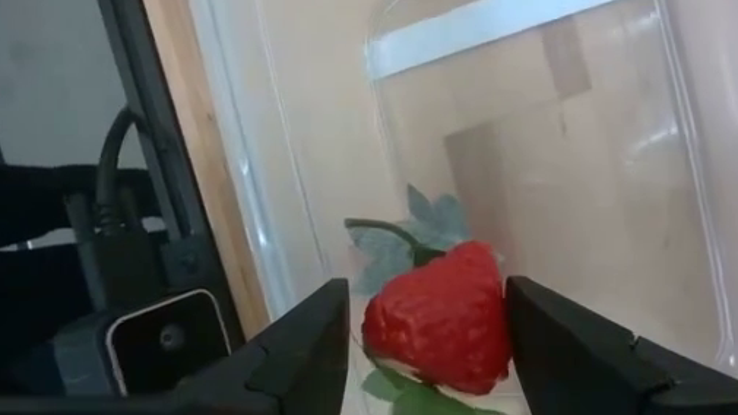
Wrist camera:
1. Compute the depth of the red strawberry at (442, 319) in camera coordinates. Report lengths in centimetres. Digits only.
10.0
2. Please report the distance between the lens and the surface at (583, 281). Report lengths in centimetres. Digits only.
13.4
3. Camera-to-surface at (550, 316) range, in centimetres? Digits only.
8.1
4. Work out how far the surface at (646, 376) is from the camera's viewpoint. Report lengths in centimetres. Digits only.
6.0
5. Give me the range from the camera to the surface at (268, 174). Report lengths in centimetres. Digits only.
16.9
6. Does the surface at (310, 41) or the surface at (564, 170) sit farther from the camera?
surface at (310, 41)
7. Camera-to-surface at (336, 231) range, in centimetres? Digits only.
16.2
8. How distant is the surface at (268, 174) from the red strawberry at (442, 319), in centimetres? Digits only.
9.3
